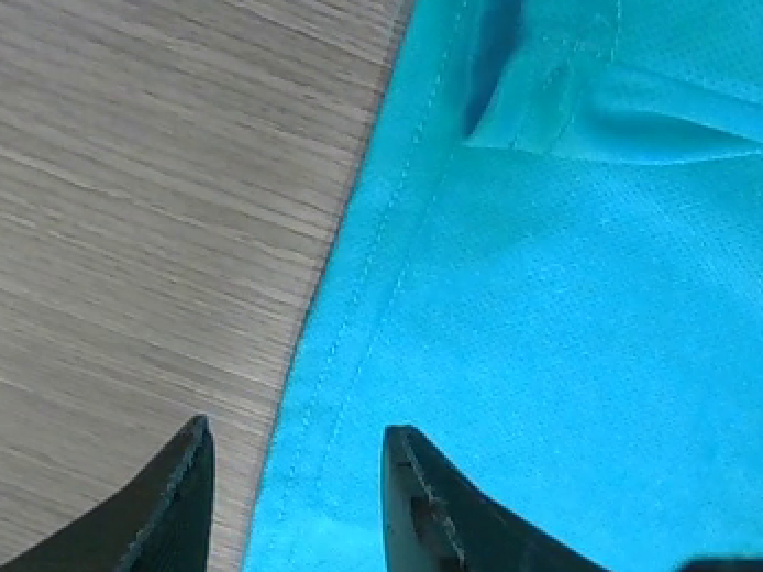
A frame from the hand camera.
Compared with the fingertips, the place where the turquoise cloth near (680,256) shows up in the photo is higher.
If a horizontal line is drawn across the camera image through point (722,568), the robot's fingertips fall above it.
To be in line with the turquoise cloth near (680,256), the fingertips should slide 0.086m to the right.
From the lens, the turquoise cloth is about 0.197m away.
